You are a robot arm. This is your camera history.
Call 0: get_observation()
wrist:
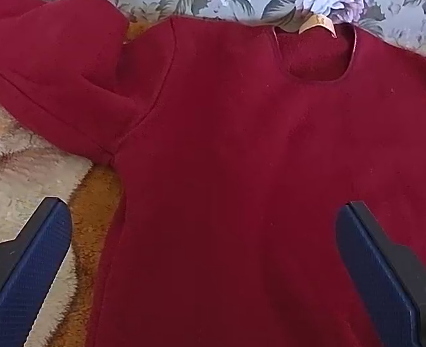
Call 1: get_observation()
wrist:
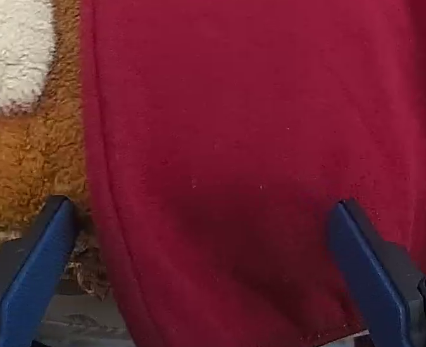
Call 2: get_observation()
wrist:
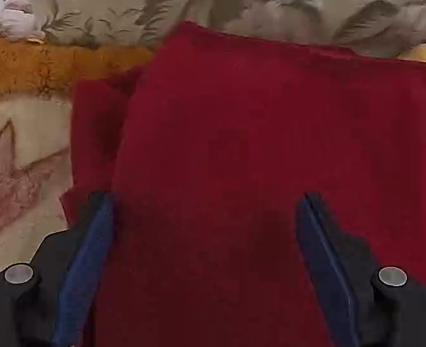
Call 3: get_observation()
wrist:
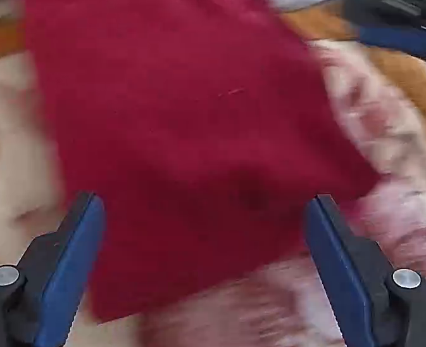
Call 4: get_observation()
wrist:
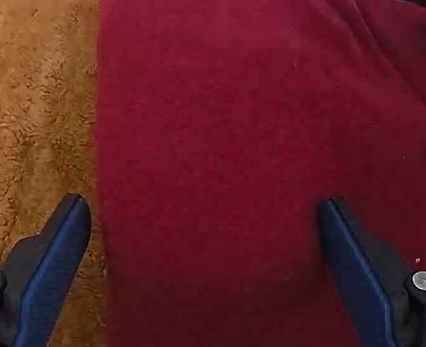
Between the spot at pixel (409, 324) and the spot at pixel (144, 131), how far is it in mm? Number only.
84
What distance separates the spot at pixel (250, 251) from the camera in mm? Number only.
100
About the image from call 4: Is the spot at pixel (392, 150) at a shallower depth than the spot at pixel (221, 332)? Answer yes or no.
No.
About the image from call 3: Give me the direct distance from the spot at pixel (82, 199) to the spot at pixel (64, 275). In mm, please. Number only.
30
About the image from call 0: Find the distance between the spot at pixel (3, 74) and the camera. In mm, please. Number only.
305
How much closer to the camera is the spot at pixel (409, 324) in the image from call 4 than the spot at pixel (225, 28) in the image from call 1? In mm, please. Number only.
52
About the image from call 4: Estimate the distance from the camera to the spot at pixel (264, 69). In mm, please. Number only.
117
